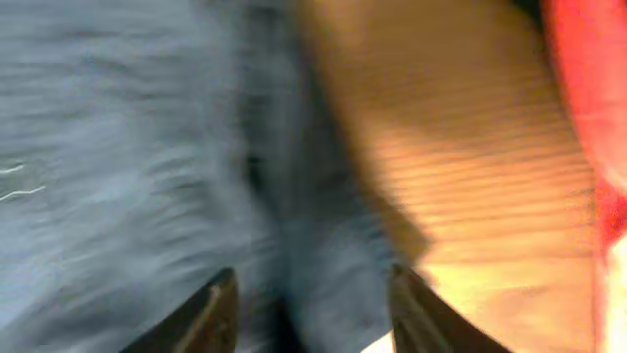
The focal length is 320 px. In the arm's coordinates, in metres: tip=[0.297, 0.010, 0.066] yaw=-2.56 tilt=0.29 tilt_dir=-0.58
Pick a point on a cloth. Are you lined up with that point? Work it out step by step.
Cloth: pixel (308, 294)
Going straight down, the gripper lands at: (327, 218)
Offset right in the image ≈ -0.011 m
Offset up in the image ≈ -0.043 m
Image right, in the arm's axes = (cos(yaw), sin(yaw)) = (cos(-2.56), sin(-2.56)) = (-0.836, -0.549)
Image up, in the arm's axes = (-sin(yaw), cos(yaw)) = (0.549, -0.836)
Move = offset right × image right + offset up × image up = -0.011 × (-0.836, -0.549) + (-0.043) × (0.549, -0.836) = (-0.014, 0.042) m
Goal = tip + move = (0.297, 0.010) + (-0.014, 0.042) = (0.283, 0.052) m
Distance to move = √((-0.014)² + 0.042²) = 0.044 m
Lined up (within 0.02 m)? 0.044 ≥ 0.02, so no
